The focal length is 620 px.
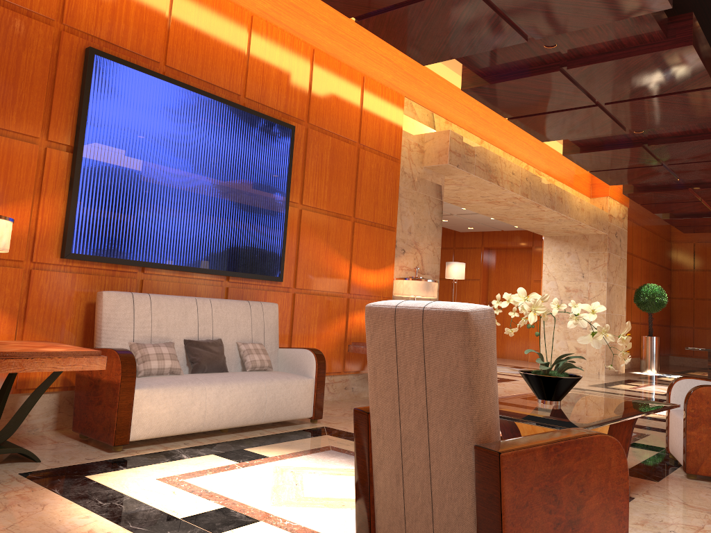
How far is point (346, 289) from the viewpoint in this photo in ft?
20.8

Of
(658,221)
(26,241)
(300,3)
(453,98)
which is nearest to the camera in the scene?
(26,241)

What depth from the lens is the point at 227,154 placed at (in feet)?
16.7

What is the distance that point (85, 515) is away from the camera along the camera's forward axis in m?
2.55

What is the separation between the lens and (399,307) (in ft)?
6.59

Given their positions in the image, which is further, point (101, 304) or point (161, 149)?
point (161, 149)

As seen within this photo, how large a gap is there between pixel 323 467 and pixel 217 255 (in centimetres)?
208

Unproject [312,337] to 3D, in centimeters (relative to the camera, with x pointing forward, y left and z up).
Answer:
(594, 41, -92)

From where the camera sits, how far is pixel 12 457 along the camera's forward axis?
11.0 feet

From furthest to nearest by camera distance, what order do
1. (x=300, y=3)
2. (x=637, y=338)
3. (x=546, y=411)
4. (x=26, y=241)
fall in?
(x=637, y=338) → (x=300, y=3) → (x=26, y=241) → (x=546, y=411)

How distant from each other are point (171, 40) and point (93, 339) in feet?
7.63

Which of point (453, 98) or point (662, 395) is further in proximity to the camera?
point (662, 395)

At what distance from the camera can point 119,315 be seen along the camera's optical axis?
4089 millimetres

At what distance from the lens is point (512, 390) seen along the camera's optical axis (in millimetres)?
8225

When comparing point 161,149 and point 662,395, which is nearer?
point 161,149

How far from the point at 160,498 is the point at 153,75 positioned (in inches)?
119

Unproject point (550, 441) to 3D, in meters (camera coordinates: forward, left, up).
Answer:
(1.76, -0.56, -0.57)

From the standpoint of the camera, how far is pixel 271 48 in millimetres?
5578

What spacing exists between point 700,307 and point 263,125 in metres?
15.8

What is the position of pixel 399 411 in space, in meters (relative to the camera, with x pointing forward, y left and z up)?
(2.00, -0.14, -0.55)

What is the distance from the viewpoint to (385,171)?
6.90m

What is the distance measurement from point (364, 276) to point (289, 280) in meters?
1.12

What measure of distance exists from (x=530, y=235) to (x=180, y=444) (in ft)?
39.1
